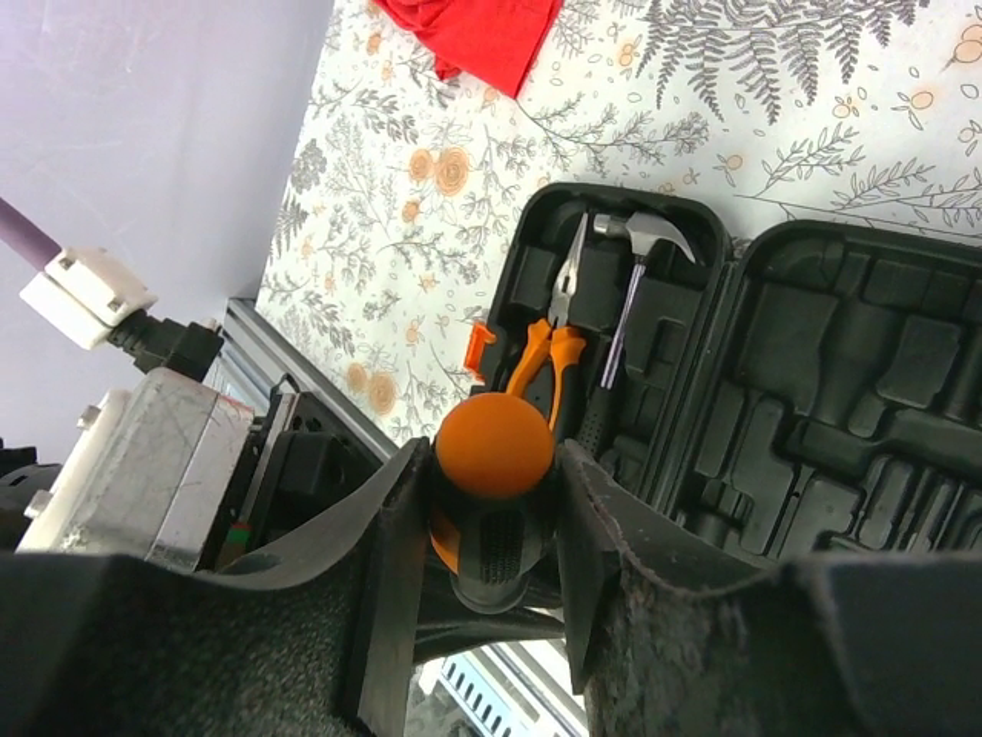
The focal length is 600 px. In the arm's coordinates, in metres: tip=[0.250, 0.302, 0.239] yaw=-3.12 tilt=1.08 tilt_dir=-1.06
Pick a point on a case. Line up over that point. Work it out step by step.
Case: at (800, 387)
Going straight down, the gripper lands at: (768, 416)
Gap right in the image ≈ 0.013 m
Gap up in the image ≈ 0.015 m
Image right, in the arm's axes = (cos(yaw), sin(yaw)) = (cos(-3.12), sin(-3.12)) = (-1.000, -0.022)
Image up, in the arm's axes = (-sin(yaw), cos(yaw)) = (0.022, -1.000)
Move = gap right × image right + gap up × image up = 0.013 × (-1.000, -0.022) + 0.015 × (0.022, -1.000) = (-0.013, -0.015) m
Target = tip + move = (0.250, 0.302) + (-0.013, -0.015) = (0.237, 0.287) m
Distance to move = √((-0.013)² + (-0.015)²) = 0.01985 m
Lined up before moving (within 0.02 m)? 0.01985 < 0.02, so yes
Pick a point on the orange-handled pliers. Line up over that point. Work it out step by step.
Orange-handled pliers: at (557, 341)
Going straight down, the gripper lands at: (768, 416)
Gap right in the image ≈ -0.126 m
Gap up in the image ≈ 0.045 m
Image right, in the arm's axes = (cos(yaw), sin(yaw)) = (cos(-3.12), sin(-3.12)) = (-1.000, -0.022)
Image up, in the arm's axes = (-sin(yaw), cos(yaw)) = (0.022, -1.000)
Move = gap right × image right + gap up × image up = -0.126 × (-1.000, -0.022) + 0.045 × (0.022, -1.000) = (0.127, -0.042) m
Target = tip + move = (0.250, 0.302) + (0.127, -0.042) = (0.377, 0.260) m
Distance to move = √(0.127² + (-0.042)²) = 0.134 m
Lined up before moving (within 0.02 m)? 0.134 ≥ 0.02, so no
